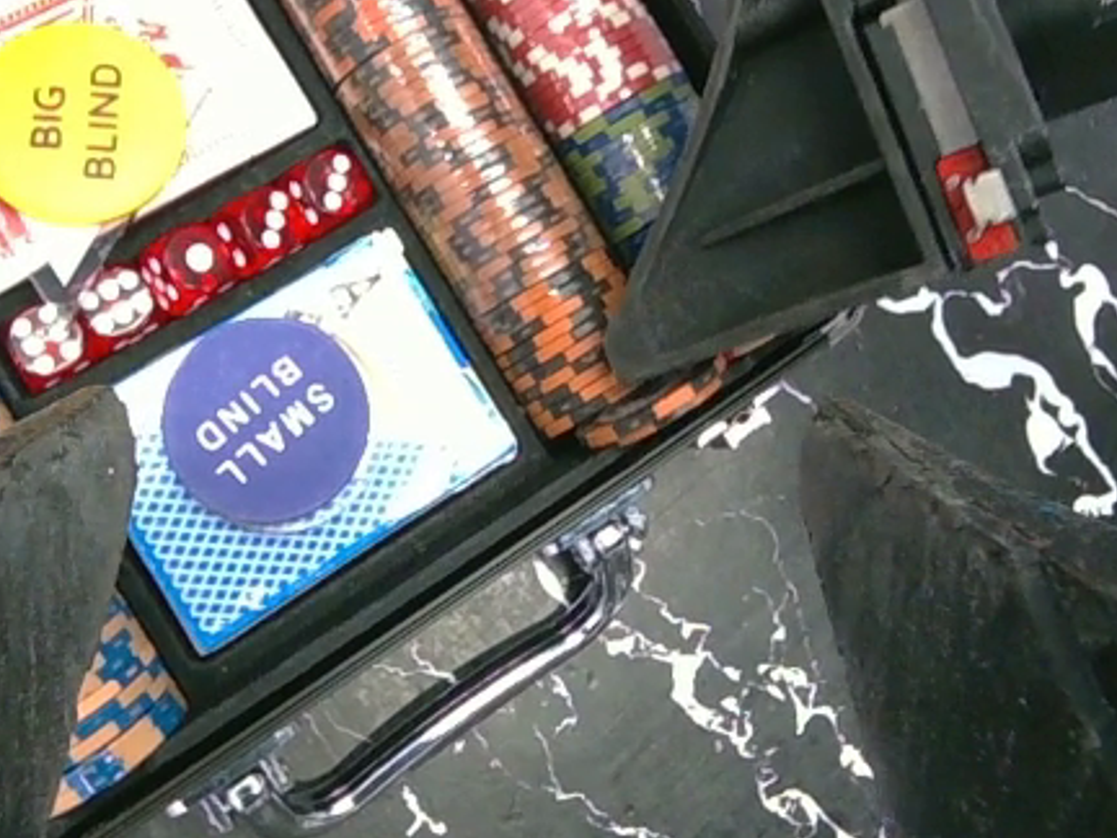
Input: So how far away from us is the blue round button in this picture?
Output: about 257 millimetres
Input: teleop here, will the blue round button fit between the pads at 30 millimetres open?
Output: no
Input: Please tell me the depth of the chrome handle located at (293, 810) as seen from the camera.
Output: about 271 millimetres
